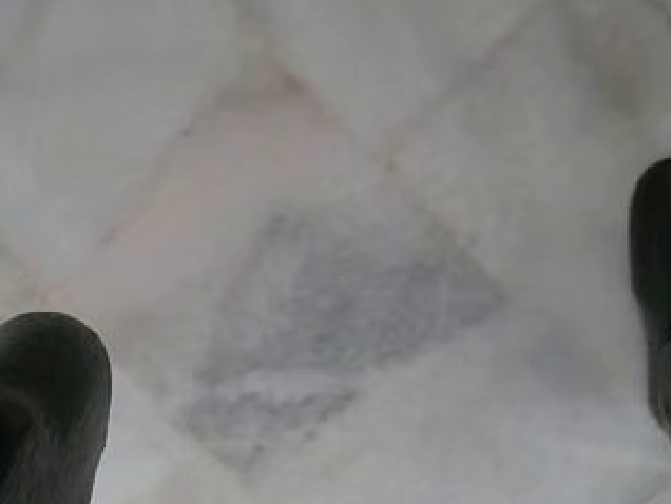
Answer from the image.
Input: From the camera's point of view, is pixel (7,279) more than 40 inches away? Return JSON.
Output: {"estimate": false}
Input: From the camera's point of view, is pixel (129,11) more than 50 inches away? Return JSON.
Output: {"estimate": false}
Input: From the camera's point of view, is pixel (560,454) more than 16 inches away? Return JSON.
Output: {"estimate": true}
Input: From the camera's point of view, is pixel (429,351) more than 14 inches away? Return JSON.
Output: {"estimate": true}
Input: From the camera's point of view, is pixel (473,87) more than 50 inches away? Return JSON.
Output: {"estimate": false}
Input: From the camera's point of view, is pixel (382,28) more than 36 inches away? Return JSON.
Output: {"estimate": false}
